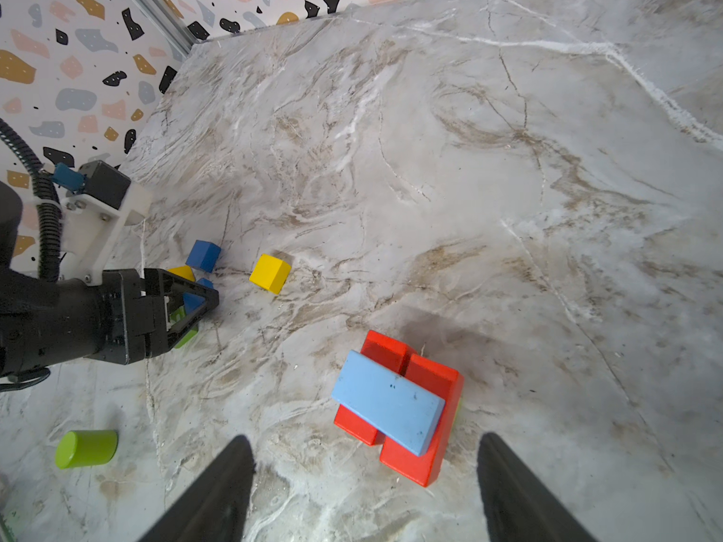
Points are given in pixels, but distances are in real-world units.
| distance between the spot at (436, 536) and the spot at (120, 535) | 287 mm |
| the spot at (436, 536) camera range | 195 mm |
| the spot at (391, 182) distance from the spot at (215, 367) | 242 mm |
